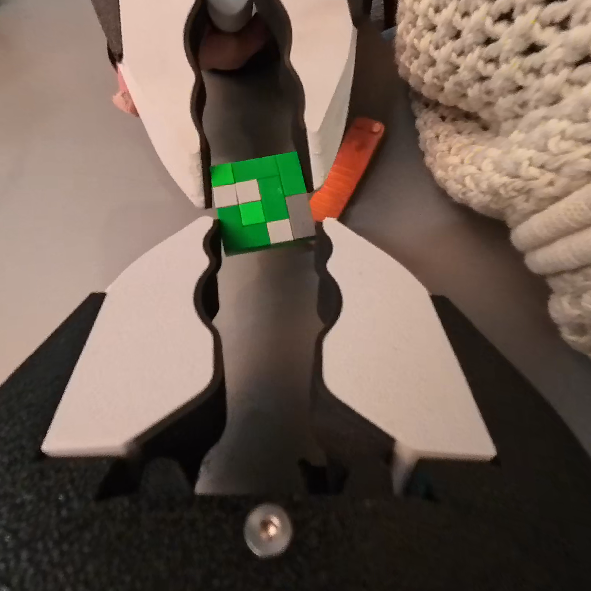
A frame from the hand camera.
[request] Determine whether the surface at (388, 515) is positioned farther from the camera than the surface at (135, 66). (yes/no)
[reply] no
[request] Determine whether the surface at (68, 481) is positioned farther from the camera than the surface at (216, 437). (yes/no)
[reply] no
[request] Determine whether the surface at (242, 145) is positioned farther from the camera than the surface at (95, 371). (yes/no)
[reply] yes
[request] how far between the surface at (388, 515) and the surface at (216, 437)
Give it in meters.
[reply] 0.036
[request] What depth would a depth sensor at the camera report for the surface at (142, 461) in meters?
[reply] 0.065
